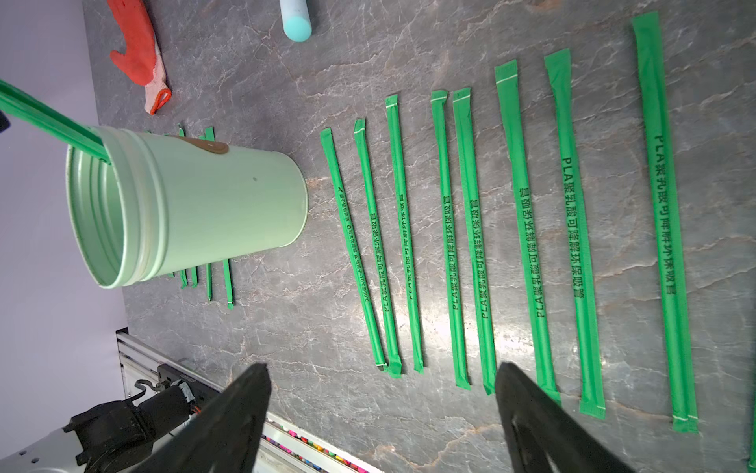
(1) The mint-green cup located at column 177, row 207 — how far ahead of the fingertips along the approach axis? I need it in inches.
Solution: about 4.2 in
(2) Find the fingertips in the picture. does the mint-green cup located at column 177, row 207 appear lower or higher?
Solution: higher
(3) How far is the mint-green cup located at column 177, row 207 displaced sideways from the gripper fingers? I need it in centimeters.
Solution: 14.3 cm left
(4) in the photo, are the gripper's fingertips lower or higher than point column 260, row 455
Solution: higher
